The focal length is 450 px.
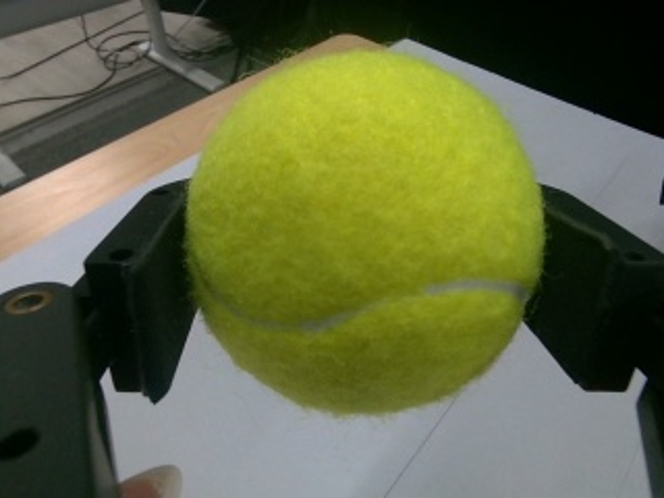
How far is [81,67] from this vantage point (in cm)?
188.5

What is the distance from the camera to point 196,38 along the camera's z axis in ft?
6.817

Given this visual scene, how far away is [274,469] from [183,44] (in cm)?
217.4

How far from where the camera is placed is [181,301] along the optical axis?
9.5 centimetres

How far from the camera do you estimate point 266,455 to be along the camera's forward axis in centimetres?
24.1

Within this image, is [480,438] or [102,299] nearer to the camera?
[102,299]

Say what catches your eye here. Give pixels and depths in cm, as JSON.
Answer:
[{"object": "ball", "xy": [362, 229], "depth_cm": 6.9}]

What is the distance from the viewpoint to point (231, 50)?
2.011 meters

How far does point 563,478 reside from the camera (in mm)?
244

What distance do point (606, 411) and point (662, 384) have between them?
23.6 centimetres

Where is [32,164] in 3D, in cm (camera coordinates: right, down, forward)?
(-97.6, -27.3, 143.5)

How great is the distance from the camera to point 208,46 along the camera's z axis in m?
2.019

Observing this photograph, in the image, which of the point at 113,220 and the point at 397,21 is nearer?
the point at 113,220

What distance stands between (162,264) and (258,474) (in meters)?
0.189

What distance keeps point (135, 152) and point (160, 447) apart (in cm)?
30.7

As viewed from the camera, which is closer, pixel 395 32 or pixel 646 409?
pixel 646 409

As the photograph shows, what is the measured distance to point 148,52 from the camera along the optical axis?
6.273 ft

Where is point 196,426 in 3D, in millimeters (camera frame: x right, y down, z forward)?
(-76, 99, 249)
